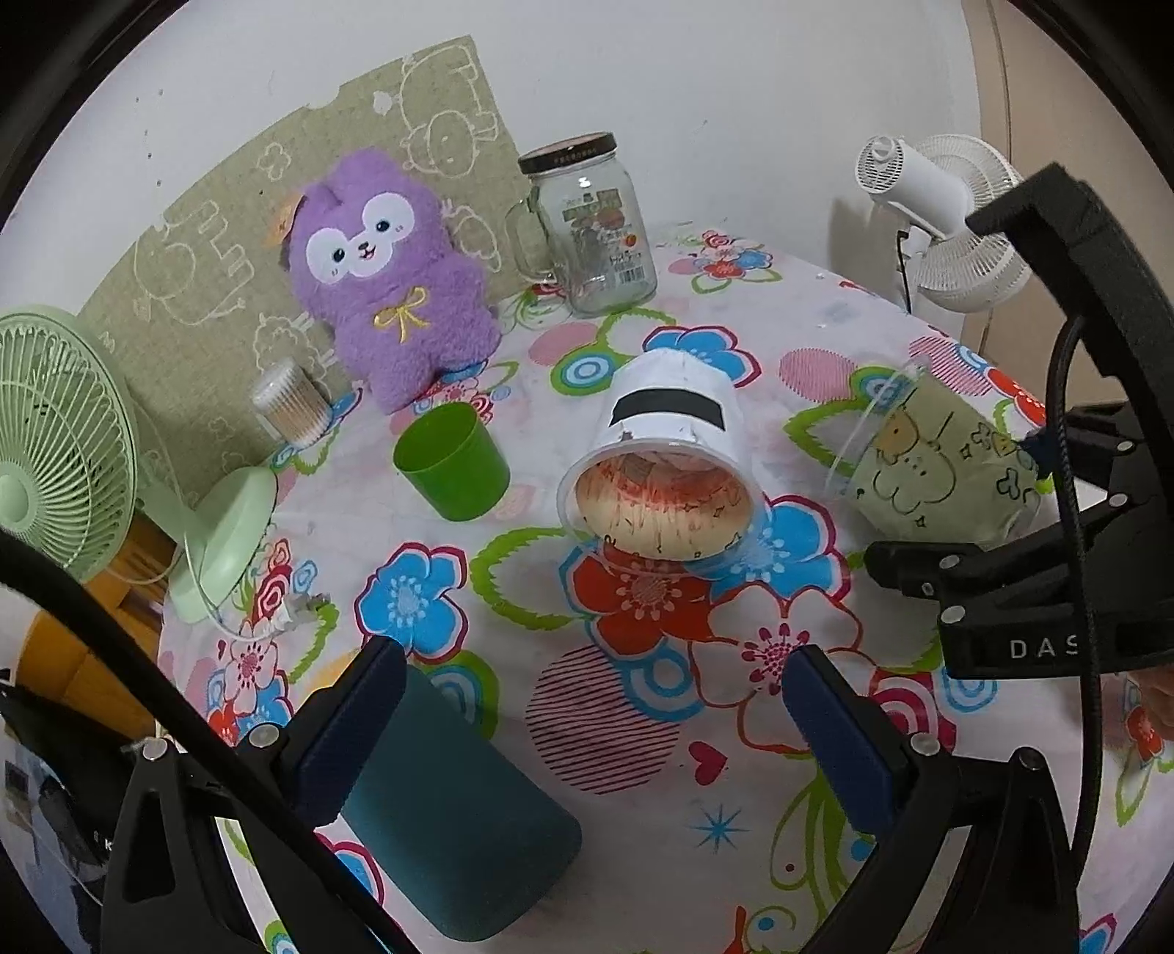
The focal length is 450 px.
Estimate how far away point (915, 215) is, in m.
0.368
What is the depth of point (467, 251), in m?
0.370
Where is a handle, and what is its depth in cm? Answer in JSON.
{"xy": [517, 245], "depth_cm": 37.5}
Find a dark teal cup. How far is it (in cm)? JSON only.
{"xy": [456, 815], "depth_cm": 10.8}
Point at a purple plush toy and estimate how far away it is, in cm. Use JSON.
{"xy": [389, 279], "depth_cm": 27.3}
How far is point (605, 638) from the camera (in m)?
0.182
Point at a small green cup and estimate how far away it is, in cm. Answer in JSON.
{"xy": [452, 463], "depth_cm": 21.3}
